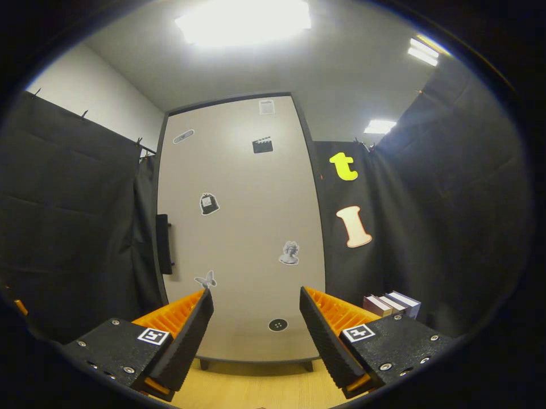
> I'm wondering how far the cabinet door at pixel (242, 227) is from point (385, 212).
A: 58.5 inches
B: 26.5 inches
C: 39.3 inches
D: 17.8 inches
C
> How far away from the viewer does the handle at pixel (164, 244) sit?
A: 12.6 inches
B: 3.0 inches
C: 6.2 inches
A
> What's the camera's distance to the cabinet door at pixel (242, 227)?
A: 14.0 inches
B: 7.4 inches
A
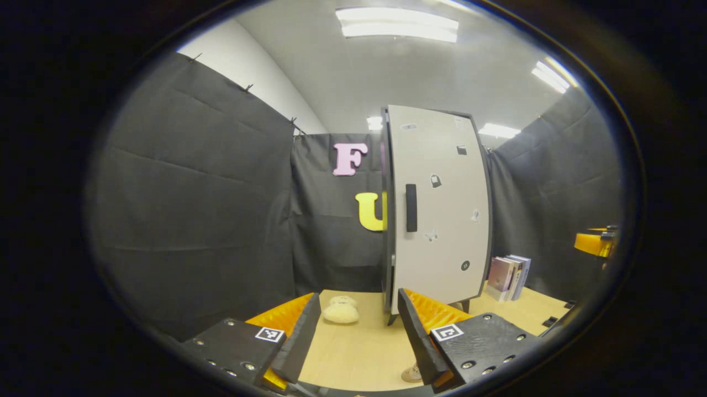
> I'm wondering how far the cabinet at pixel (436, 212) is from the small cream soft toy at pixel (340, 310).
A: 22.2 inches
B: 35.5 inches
A
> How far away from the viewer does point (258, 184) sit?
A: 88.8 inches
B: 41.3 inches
B
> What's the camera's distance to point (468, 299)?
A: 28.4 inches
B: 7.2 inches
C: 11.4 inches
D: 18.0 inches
D
